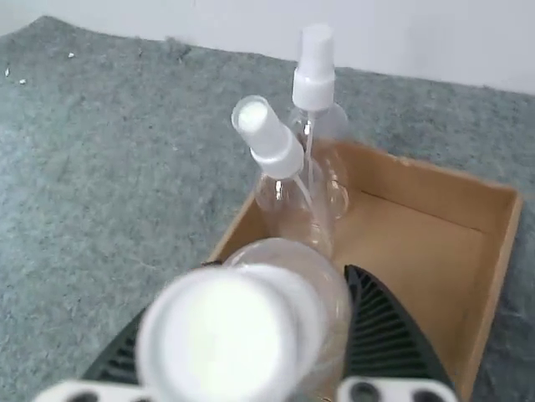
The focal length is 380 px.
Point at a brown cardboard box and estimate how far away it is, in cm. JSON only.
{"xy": [431, 229], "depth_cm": 29.2}
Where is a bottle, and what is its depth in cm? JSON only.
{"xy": [314, 90], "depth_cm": 22.7}
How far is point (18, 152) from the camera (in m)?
0.45
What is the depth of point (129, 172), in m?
0.39
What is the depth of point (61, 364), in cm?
28.7
